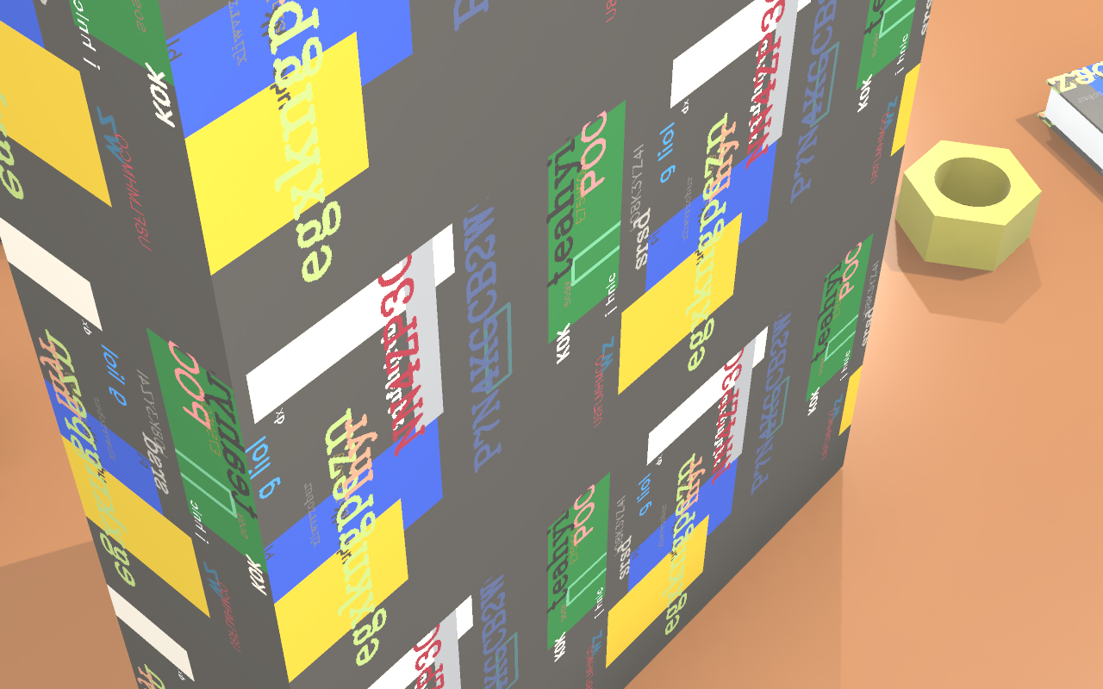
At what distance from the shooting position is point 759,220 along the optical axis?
379mm

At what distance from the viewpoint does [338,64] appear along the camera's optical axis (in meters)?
0.242

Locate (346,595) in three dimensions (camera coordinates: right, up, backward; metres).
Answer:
(-0.037, -0.046, -0.318)

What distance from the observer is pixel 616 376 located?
36.1cm

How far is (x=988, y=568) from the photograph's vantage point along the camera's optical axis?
19.16 inches

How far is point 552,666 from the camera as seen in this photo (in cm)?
41.2

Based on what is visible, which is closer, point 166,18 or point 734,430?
point 166,18

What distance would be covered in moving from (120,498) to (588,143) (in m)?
0.109

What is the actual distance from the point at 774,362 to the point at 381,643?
5.35 inches

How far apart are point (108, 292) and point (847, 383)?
256mm

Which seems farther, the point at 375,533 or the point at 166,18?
the point at 375,533

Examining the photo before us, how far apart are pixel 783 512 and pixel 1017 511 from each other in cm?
6.9

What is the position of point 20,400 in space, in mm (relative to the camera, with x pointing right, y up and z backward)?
(-161, -17, -529)

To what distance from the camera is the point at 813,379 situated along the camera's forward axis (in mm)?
455

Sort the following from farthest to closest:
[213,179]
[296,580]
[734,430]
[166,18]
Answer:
[734,430] → [296,580] → [213,179] → [166,18]

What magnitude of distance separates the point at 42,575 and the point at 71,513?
2.2cm

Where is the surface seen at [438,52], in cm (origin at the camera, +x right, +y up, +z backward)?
(-1.7, 4.3, -25.9)

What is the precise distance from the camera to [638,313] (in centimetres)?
35.5

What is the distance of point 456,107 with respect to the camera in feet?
0.883

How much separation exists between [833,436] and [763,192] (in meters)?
0.136

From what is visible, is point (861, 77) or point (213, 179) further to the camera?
point (861, 77)

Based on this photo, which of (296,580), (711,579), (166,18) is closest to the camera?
(166,18)

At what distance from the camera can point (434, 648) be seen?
35.8 centimetres
